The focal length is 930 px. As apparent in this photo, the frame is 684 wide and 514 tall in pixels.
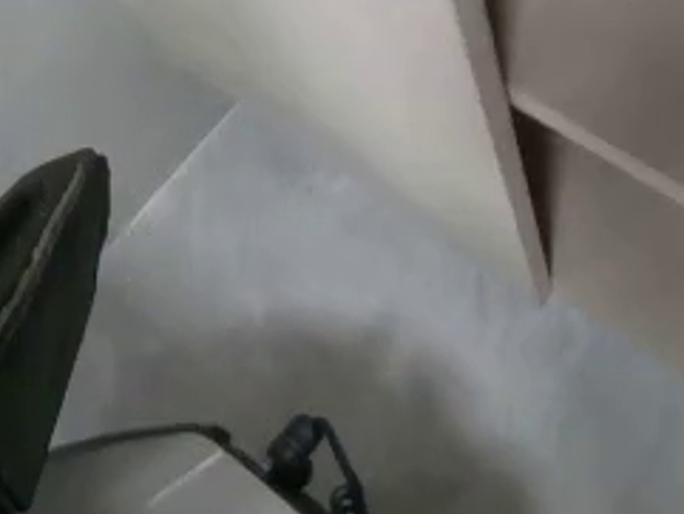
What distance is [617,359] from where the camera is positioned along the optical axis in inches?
31.20

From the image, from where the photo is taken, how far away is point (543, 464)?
0.79 metres

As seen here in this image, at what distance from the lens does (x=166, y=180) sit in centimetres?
99.7

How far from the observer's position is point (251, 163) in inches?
38.30

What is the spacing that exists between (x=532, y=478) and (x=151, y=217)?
47.5 cm

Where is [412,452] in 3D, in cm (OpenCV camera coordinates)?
(6.5, 17.2, 82.9)

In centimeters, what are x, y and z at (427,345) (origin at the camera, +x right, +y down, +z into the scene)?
(8.0, 7.9, 85.3)

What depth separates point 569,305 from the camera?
818 millimetres

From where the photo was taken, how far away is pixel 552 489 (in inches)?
30.67

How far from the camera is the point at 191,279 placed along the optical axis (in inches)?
37.61

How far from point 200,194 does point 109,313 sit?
0.15 metres

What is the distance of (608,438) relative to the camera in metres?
0.78

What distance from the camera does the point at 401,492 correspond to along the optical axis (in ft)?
2.69

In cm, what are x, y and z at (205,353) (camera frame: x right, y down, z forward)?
(-13.1, 9.3, 92.6)

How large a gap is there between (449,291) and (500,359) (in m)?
0.08
